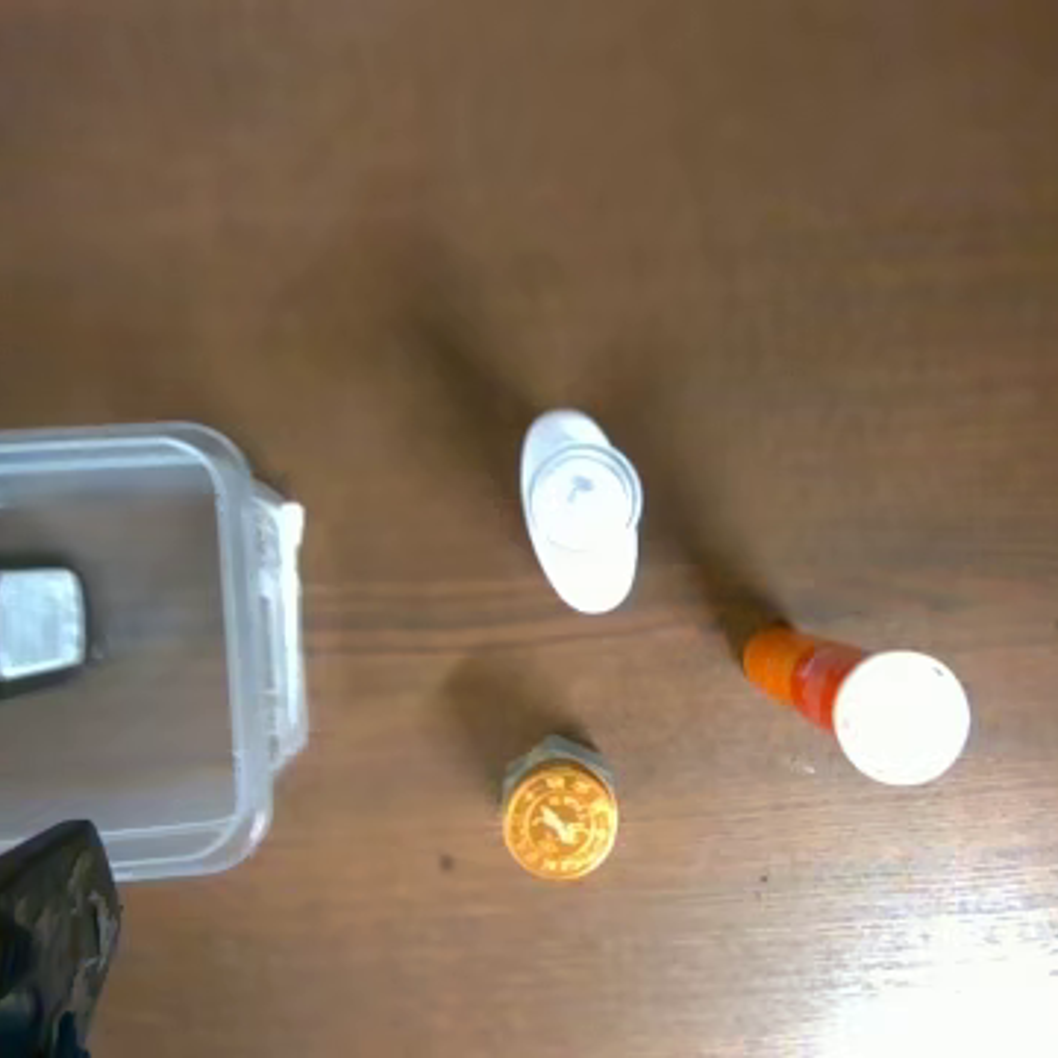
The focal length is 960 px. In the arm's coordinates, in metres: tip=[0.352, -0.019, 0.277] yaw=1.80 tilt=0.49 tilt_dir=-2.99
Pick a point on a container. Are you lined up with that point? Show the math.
Container: pixel (145, 747)
Spot straight below the gripper: (545, 653)
Offset right in the image ≈ -0.158 m
Offset up in the image ≈ -0.038 m
Image right, in the arm's axes = (cos(yaw), sin(yaw)) = (cos(1.80), sin(1.80)) = (-0.227, 0.974)
Image up, in the arm's axes = (-sin(yaw), cos(yaw)) = (-0.974, -0.227)
Move = offset right * image right + offset up * image up = -0.158 * (-0.227, 0.974) + (-0.038) * (-0.974, -0.227) = (0.073, -0.145) m
New position = tip + move = (0.352, -0.019) + (0.073, -0.145) = (0.425, -0.164) m
Distance to move = sqrt(0.073^2 + (-0.145)^2) = 0.162 m
Lined up (within 0.02 m)? 0.162 >= 0.02, so no
